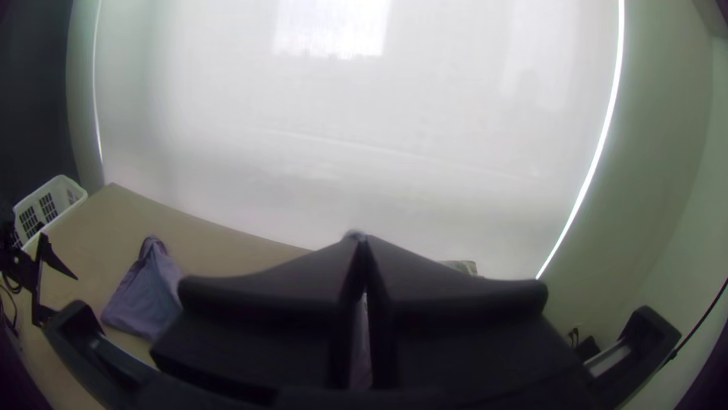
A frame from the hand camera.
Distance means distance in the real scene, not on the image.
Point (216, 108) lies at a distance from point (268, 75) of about 17.8 cm.
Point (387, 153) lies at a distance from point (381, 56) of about 21.8 cm.
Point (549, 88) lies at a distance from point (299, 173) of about 65.6 cm.
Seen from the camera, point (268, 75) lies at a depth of 54.9 cm.
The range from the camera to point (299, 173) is 63.3 cm.
